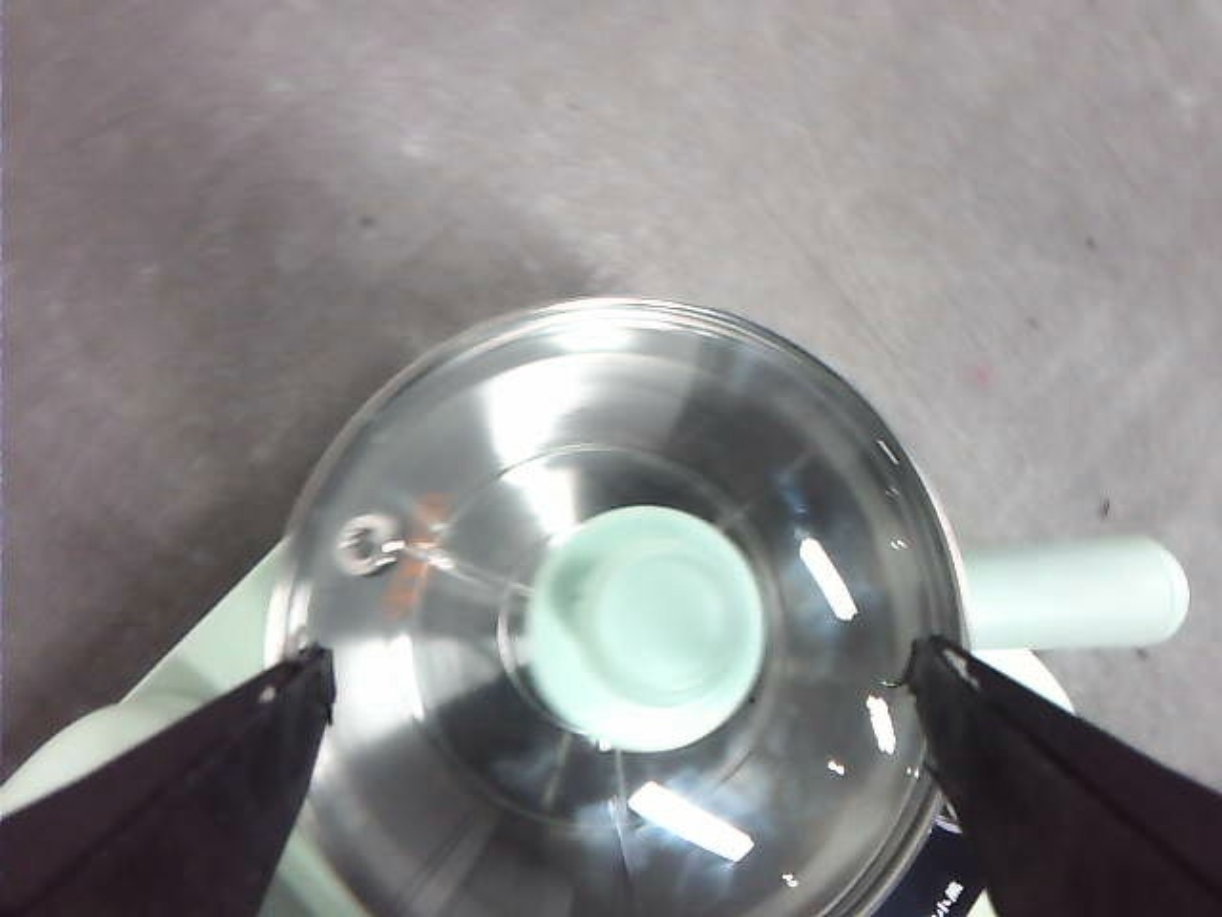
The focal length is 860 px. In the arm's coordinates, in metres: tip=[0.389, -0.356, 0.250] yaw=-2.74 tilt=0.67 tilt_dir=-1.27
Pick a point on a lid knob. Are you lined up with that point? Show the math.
Lid knob: at (644, 627)
Where the gripper would land, going straight down: (618, 681)
Gap right in the picture ≈ 0.005 m
Gap up in the picture ≈ 0.009 m
Picture right, in the arm's axes = (cos(yaw), sin(yaw)) = (cos(-2.74), sin(-2.74)) = (-0.920, -0.391)
Picture up, in the arm's axes = (-sin(yaw), cos(yaw)) = (0.391, -0.920)
Move = gap right × picture right + gap up × picture up = 0.005 × (-0.920, -0.391) + 0.009 × (0.391, -0.920) = (-0.001, -0.010) m
Target = tip + move = (0.389, -0.356) + (-0.001, -0.010) = (0.388, -0.366) m
Distance to move = √((-0.001)² + (-0.010)²) = 0.010 m
Lined up (within 0.02 m)? 0.010 < 0.02, so yes
